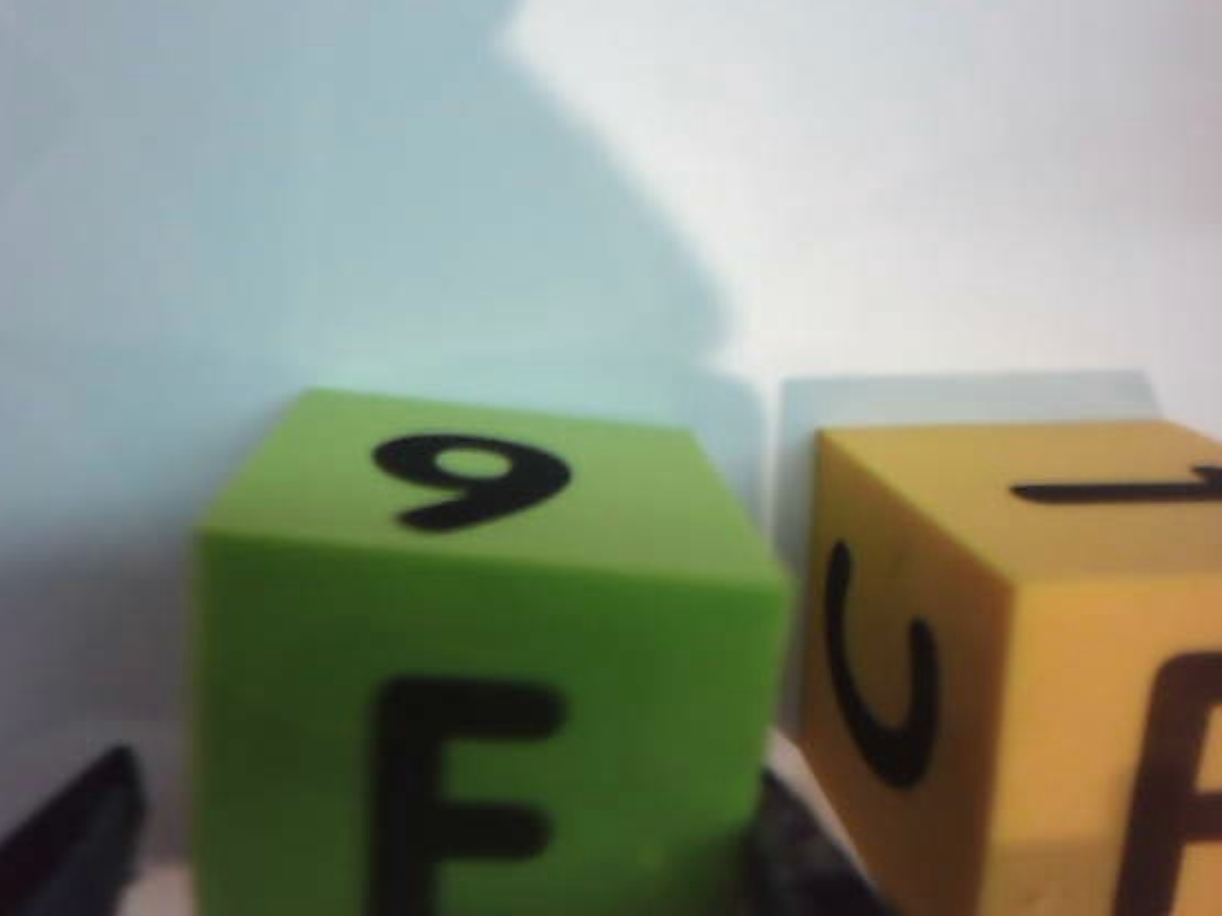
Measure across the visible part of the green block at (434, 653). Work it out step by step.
Physical span ≈ 5.0 cm
Edges: (198, 653), (779, 653)
Span in the image = 779 − 198 = 581 px
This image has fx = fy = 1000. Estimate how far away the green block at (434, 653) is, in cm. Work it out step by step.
Depth = focal length × physical span / span in the image = 1000 × 5.0 / 581 = 8.6 cm
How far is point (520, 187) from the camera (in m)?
0.127
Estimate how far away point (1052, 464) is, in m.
0.123
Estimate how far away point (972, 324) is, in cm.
13.6
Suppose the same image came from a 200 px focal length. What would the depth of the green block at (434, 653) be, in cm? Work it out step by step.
Depth = focal length × physical span / span in the image = 200 × 5.0 / 581 = 1.7 cm
